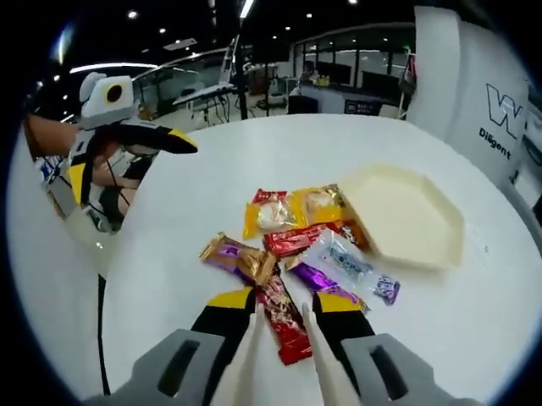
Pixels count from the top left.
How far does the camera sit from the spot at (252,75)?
About 334.5 cm.
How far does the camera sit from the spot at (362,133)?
About 48.2 cm.
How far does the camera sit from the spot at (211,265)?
About 18.0 cm.
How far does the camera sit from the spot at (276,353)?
About 11.6 cm.
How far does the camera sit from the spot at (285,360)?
About 10.5 cm.
